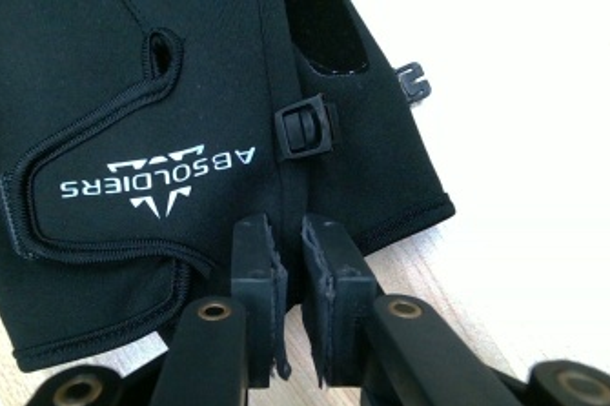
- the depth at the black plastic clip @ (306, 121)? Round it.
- ~9 cm.
